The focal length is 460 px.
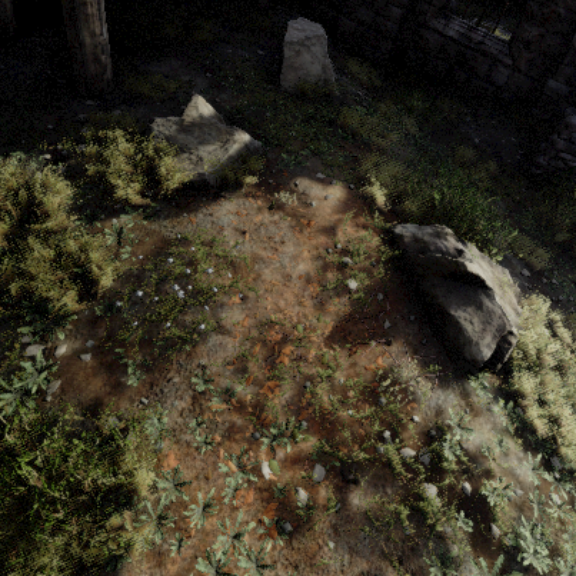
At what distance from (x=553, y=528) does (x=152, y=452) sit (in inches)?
124

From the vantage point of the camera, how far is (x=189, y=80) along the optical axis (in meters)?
6.52

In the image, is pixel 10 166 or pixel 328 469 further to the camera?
pixel 10 166

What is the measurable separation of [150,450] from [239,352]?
0.99 meters

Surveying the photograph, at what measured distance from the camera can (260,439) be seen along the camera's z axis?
12.5 ft

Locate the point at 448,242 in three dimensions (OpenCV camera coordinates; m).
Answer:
(1.73, -0.50, 4.70)

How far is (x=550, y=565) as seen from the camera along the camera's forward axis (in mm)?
3467

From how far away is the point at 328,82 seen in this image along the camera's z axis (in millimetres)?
7149

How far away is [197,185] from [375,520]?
12.3ft

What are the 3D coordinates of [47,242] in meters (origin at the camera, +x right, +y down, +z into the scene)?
(-2.23, -0.47, 4.66)

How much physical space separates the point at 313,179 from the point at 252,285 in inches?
71.5

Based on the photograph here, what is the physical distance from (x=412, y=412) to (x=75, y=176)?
4295 millimetres

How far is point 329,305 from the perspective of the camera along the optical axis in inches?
180

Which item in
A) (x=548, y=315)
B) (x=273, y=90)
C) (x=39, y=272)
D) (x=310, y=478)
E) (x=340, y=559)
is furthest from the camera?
(x=273, y=90)

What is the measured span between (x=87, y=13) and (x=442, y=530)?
6371 millimetres

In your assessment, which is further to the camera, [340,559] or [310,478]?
[310,478]

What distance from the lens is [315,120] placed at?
6.58 meters

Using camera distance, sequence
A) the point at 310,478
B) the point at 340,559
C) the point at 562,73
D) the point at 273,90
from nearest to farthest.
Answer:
the point at 340,559 → the point at 310,478 → the point at 273,90 → the point at 562,73

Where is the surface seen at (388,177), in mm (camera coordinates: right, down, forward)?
(1298, -1429, 5635)

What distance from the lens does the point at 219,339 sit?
4270 mm

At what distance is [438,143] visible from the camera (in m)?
8.11

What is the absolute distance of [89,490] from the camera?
11.1 ft

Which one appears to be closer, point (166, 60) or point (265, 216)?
point (265, 216)
